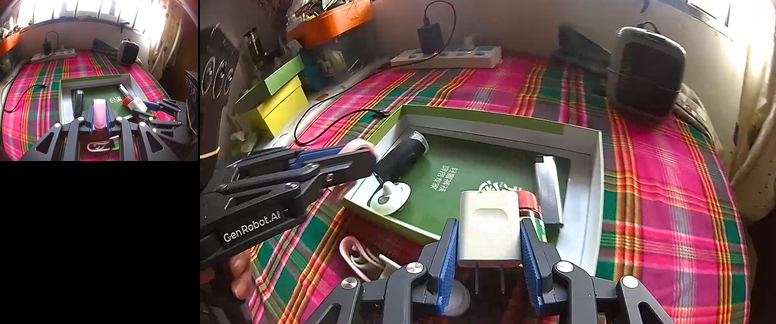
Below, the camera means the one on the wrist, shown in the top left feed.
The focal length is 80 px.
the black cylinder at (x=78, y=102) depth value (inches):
7
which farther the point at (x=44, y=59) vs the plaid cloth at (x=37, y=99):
point at (x=44, y=59)
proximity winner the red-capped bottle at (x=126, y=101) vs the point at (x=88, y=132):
point at (x=88, y=132)
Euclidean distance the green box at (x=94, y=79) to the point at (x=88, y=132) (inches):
7
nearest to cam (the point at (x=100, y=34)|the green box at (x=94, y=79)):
green box at (x=94, y=79)
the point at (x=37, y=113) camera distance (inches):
6
